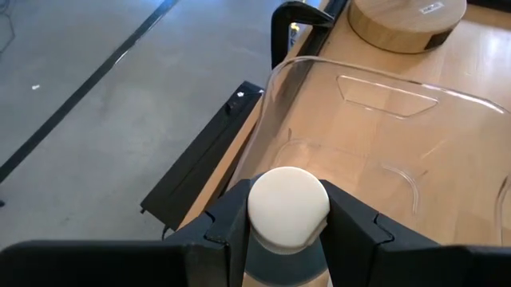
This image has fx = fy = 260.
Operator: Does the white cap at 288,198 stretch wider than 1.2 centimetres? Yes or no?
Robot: Yes.
